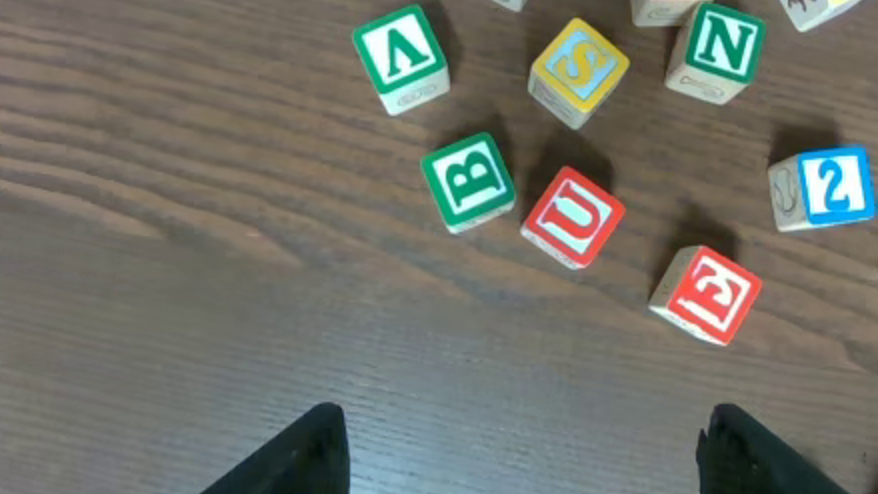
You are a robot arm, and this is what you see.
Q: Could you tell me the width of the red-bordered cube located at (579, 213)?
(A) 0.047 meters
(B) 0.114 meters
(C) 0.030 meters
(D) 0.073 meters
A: (C) 0.030 meters
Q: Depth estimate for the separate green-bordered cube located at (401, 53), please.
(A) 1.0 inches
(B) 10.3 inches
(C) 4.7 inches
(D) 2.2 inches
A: (B) 10.3 inches
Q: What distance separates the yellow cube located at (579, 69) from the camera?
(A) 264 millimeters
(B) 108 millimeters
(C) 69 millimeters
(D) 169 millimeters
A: (A) 264 millimeters
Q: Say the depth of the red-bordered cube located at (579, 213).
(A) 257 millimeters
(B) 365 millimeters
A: (A) 257 millimeters
